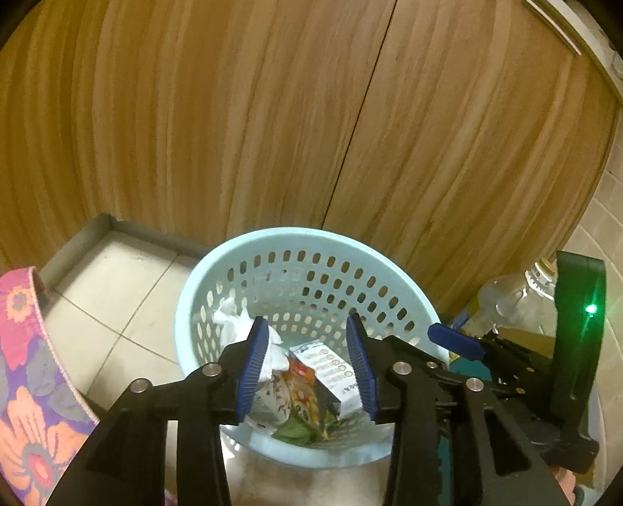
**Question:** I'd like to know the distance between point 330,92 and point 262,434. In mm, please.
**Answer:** ~365 millimetres

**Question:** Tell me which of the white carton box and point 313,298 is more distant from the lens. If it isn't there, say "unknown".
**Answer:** point 313,298

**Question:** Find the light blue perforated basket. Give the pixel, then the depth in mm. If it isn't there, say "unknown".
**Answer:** 309,244, 324 millimetres

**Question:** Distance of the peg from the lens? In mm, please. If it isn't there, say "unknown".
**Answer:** unknown

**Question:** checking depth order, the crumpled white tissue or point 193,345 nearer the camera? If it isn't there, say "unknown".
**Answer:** point 193,345

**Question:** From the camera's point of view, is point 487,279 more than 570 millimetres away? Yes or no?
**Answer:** no

